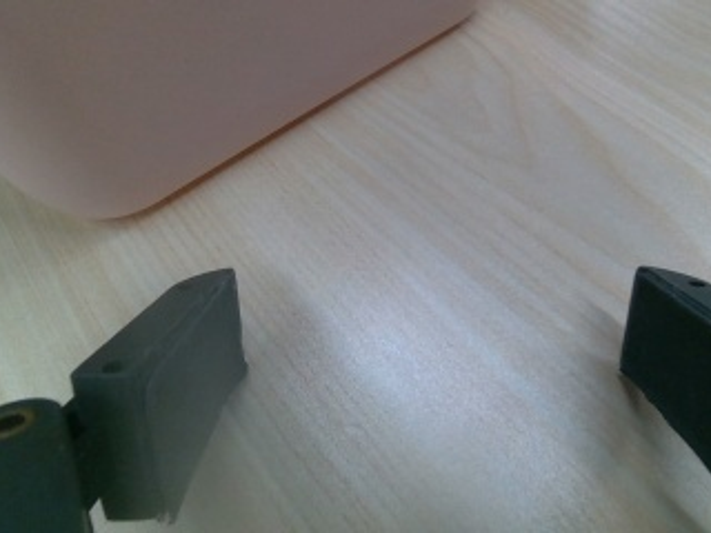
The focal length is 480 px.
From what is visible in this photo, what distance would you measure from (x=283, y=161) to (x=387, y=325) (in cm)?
5.7

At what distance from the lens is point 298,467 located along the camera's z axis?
0.317ft

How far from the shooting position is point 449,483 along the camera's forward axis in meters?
0.093

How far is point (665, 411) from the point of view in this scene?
80 mm

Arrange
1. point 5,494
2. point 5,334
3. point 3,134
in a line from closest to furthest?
point 5,494
point 3,134
point 5,334

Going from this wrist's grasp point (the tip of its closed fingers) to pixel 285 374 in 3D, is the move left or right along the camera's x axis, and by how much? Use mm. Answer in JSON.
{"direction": "left", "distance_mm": 32}

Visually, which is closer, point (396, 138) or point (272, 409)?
point (272, 409)

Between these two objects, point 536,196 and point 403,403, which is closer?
point 403,403

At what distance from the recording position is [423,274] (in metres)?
0.115

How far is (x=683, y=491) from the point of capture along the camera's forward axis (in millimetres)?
88

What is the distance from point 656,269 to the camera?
81mm

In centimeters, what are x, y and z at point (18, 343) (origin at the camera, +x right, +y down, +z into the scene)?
(-7.6, 1.7, 11.5)

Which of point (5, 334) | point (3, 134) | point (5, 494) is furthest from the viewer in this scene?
point (5, 334)

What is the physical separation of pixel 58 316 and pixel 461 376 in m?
0.094

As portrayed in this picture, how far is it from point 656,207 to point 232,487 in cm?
11.9

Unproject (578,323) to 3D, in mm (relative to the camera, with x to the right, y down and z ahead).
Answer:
(51, 13, 106)

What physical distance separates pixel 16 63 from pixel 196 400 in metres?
0.065

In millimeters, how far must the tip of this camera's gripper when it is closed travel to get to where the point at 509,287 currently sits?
19

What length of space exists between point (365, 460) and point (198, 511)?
0.033m

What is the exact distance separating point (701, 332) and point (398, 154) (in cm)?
8.7

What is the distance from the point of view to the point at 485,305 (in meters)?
0.110

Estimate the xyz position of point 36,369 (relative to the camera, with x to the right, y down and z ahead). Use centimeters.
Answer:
(-7.0, 2.3, 11.1)

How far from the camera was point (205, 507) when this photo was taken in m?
0.095

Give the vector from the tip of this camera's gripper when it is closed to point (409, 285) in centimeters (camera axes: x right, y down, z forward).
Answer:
(-0.4, -0.2, 0.2)

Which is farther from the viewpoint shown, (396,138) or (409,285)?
(396,138)

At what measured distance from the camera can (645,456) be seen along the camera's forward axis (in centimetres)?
9.1

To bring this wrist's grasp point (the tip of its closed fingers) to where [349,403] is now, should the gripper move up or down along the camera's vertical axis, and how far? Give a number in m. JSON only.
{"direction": "down", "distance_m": 0.022}
